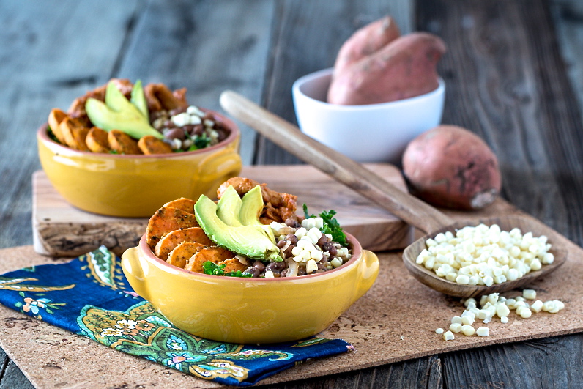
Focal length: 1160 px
Physically, the pile of corn kernel located at column 485, row 255 is about 9.5cm in length.
The longest measurement of the white ceramic bowl located at column 365, row 121 is around 12.5cm.
The pile of corn kernel located at column 485, row 255 is at a depth of 81.4cm.
In this image, the depth of the raw sweet potato located at column 390, row 72 is roughly 101.4cm.
For the yellow ceramic bowl located at column 249, row 297 versus the white ceramic bowl located at column 365, row 121, the deeper object is the white ceramic bowl.
